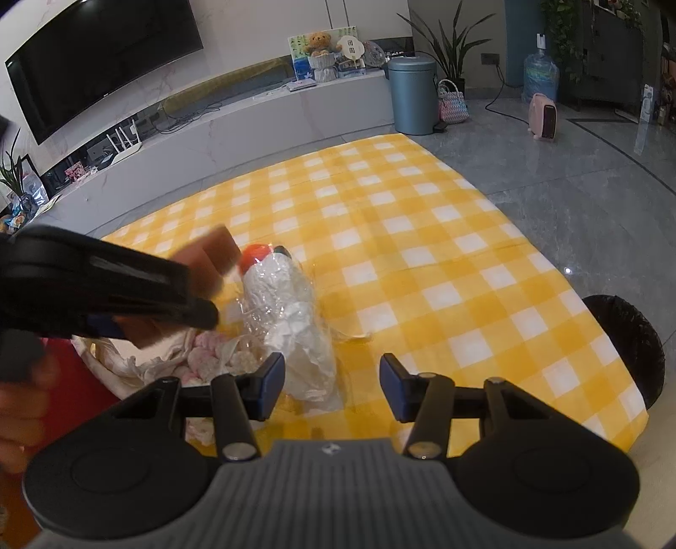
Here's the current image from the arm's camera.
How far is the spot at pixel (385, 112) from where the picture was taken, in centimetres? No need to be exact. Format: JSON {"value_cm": 155}
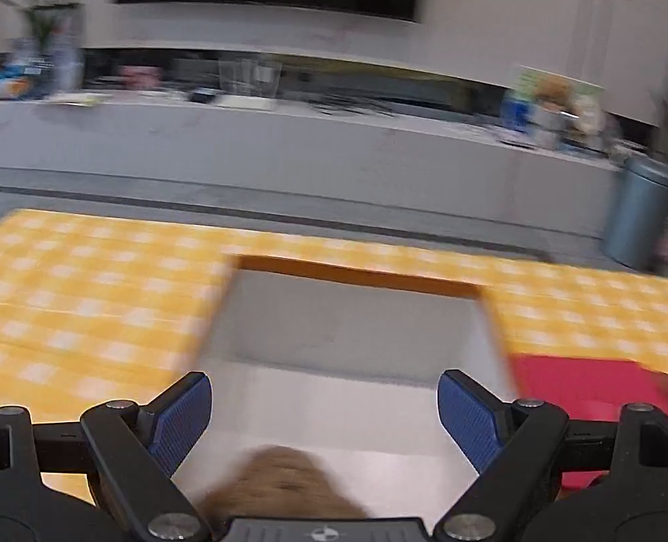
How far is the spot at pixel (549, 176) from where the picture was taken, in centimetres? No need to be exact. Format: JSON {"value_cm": 179}
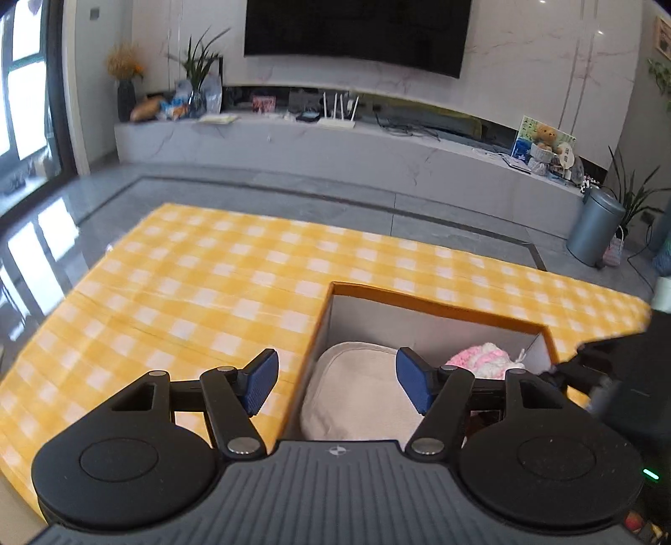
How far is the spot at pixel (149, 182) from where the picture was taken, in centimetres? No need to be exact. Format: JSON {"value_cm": 161}
